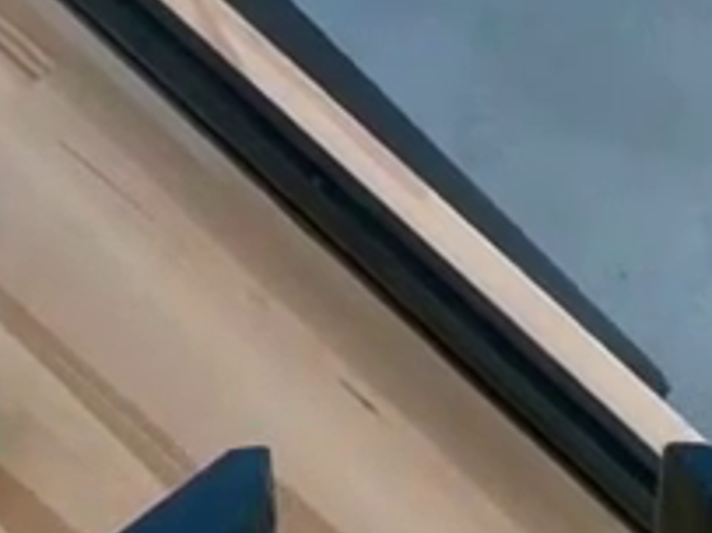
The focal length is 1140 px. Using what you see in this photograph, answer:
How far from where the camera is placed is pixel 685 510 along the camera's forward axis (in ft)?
0.320

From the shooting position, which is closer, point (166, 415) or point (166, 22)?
point (166, 415)

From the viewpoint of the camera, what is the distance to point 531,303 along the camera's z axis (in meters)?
0.399

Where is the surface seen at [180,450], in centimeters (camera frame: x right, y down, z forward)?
(-5.8, 6.1, 37.6)

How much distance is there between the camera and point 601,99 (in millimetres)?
1618

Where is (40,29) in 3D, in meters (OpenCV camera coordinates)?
(-0.117, -0.088, 0.429)

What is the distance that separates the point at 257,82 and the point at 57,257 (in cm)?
9.4

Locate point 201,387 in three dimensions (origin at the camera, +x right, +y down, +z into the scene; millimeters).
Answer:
(-52, 41, 385)

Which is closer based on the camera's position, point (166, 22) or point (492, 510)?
point (492, 510)

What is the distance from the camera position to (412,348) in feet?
1.311

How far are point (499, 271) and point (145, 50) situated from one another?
6.04 inches

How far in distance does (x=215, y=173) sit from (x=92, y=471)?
11.6 centimetres

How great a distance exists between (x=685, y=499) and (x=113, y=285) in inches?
12.49

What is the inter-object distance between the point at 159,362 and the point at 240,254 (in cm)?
4.9

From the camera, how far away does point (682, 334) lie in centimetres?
149.5

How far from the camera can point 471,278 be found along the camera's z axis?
39.5 centimetres

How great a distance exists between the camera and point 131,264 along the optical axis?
1.307 feet

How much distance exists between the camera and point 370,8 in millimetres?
1625

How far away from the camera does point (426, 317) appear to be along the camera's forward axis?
0.398m

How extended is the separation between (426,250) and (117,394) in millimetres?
116
